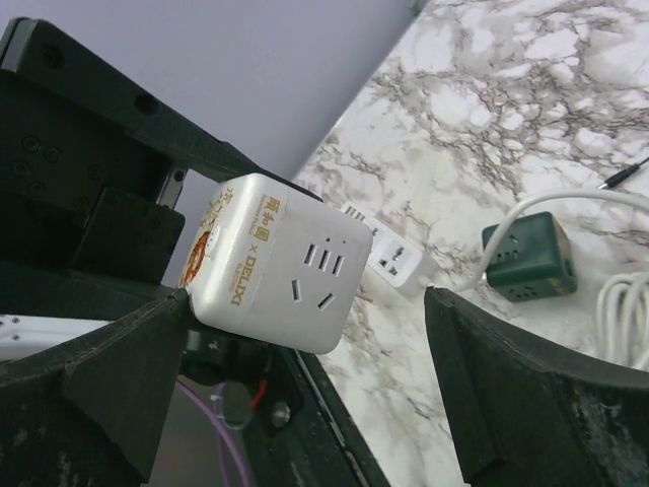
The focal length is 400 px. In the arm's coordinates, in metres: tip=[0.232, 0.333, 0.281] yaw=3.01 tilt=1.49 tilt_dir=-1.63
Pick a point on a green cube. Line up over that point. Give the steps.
Green cube: at (529, 259)
Where the gripper would land: (312, 298)
Gap right in the picture ≈ 0.040 m
Gap up in the picture ≈ 0.097 m
Picture right, in the arm's axes = (cos(yaw), sin(yaw)) = (cos(3.01), sin(3.01)) = (-0.991, 0.131)
Picture up, in the arm's axes = (-sin(yaw), cos(yaw)) = (-0.131, -0.991)
Move = gap right × picture right + gap up × picture up = 0.040 × (-0.991, 0.131) + 0.097 × (-0.131, -0.991) = (-0.052, -0.091) m
Target = tip + move = (0.232, 0.333) + (-0.052, -0.091) = (0.180, 0.242) m
Distance to move = √((-0.052)² + (-0.091)²) = 0.105 m
Already lined up (within 0.02 m)? 0.105 ≥ 0.02, so no
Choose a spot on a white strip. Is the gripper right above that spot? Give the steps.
White strip: at (390, 262)
Where the gripper would land: (312, 298)
Gap right in the picture ≈ -0.100 m (as if seen from straight overhead; perspective puts the point's pixel right of the landing spot)
Gap up in the picture ≈ 0.164 m
Picture right, in the arm's axes = (cos(yaw), sin(yaw)) = (cos(3.01), sin(3.01)) = (-0.991, 0.131)
Picture up, in the arm's axes = (-sin(yaw), cos(yaw)) = (-0.131, -0.991)
Move = gap right × picture right + gap up × picture up = -0.100 × (-0.991, 0.131) + 0.164 × (-0.131, -0.991) = (0.078, -0.176) m
Target = tip + move = (0.232, 0.333) + (0.078, -0.176) = (0.310, 0.157) m
Distance to move = √(0.078² + (-0.176)²) = 0.193 m
Lined up (within 0.02 m)? 0.193 ≥ 0.02, so no
